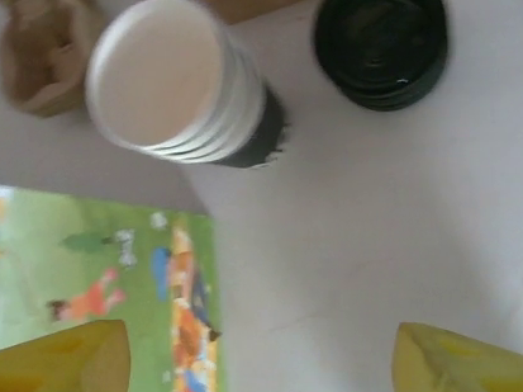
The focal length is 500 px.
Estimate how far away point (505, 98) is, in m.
0.350
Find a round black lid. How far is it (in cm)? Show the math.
Pixel: (381, 28)
Edges: (314, 37), (447, 37)
Size in pixels = 447 - 314 = 133 px
Actual size ≈ 8.6 cm
Depth = focal length × actual size / size in pixels = 500 × 8.6 / 133 = 32.3 cm
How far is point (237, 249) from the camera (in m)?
0.411
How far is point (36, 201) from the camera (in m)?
0.254
